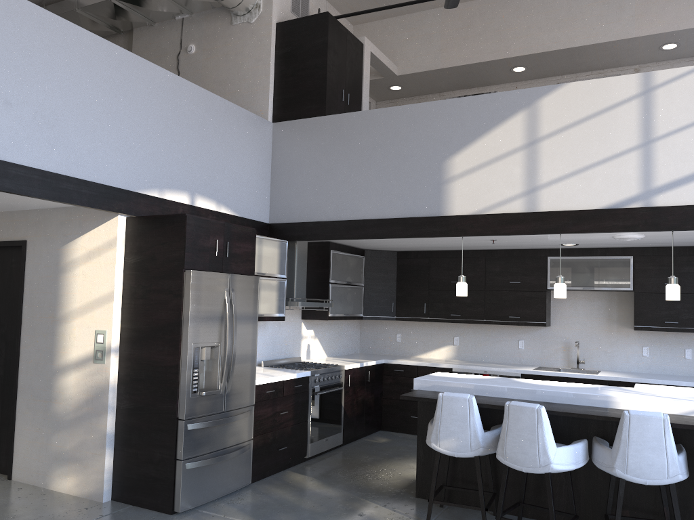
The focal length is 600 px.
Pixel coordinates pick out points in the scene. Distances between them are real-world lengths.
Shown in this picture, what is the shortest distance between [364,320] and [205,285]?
4150 millimetres

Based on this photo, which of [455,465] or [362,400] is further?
[362,400]

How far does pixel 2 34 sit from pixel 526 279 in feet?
18.6

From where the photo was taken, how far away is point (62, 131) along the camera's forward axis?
4209 mm

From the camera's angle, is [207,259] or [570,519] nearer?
[570,519]

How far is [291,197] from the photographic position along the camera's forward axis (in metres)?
6.33

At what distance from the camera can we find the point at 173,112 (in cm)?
518

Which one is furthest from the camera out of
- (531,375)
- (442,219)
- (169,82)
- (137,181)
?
(531,375)

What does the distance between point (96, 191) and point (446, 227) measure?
2.97 m

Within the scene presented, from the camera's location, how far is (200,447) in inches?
176

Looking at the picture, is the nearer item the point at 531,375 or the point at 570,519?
the point at 570,519

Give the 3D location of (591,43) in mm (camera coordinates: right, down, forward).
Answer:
(2790, -2579, 6863)

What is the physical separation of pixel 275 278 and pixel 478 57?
3906 millimetres

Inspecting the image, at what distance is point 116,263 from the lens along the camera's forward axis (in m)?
4.65

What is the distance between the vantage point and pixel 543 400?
4.48 meters

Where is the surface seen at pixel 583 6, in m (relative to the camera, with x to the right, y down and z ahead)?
(2.73, -3.03, 6.93)

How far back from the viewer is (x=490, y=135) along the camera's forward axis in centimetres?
540

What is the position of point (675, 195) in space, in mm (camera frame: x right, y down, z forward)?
(2562, -578, 4689)

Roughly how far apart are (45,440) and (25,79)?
281 centimetres

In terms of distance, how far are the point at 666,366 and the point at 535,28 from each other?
13.8 feet

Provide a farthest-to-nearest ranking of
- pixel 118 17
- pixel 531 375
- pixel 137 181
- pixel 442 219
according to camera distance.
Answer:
pixel 118 17
pixel 531 375
pixel 442 219
pixel 137 181

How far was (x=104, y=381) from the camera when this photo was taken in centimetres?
461

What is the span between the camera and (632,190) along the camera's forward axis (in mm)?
4832
